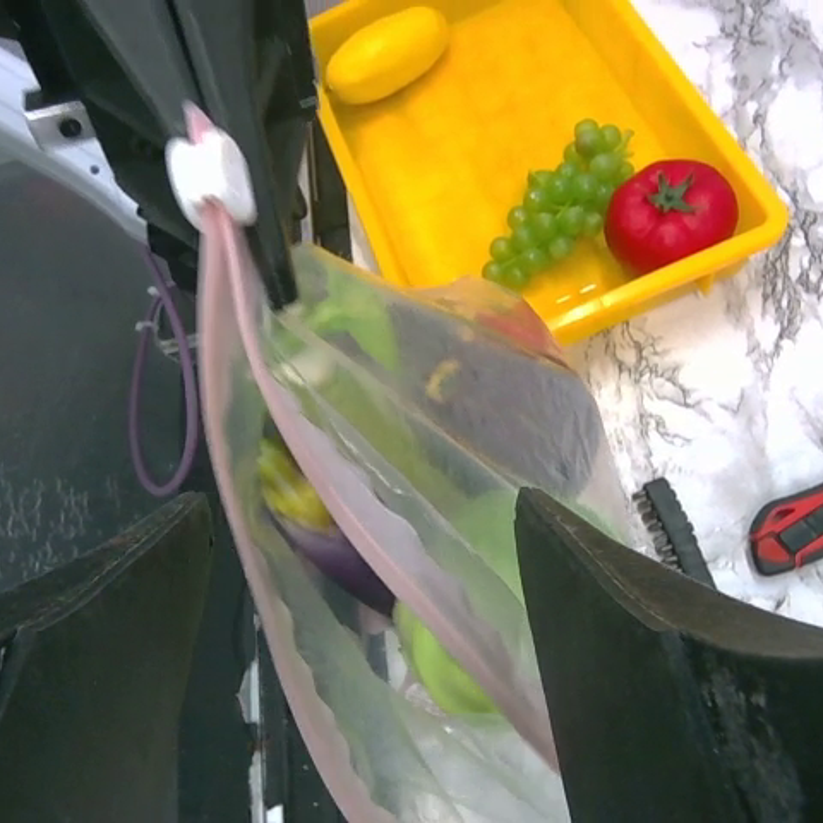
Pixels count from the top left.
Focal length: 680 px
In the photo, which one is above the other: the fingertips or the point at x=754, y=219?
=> In the photo, the point at x=754, y=219 is above the fingertips.
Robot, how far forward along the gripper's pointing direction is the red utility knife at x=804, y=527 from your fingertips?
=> The red utility knife at x=804, y=527 lies ahead of the gripper tips, along the gripper axis, by 0.116 meters.
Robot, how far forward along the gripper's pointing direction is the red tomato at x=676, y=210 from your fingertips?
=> The red tomato at x=676, y=210 lies ahead of the gripper tips, along the gripper axis, by 0.290 meters.
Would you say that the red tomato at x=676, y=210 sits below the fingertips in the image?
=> No.
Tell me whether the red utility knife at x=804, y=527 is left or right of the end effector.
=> Aligning the TCP with the red utility knife at x=804, y=527 requires a shift to the right.
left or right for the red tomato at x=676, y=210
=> The red tomato at x=676, y=210 lies to the gripper's right.
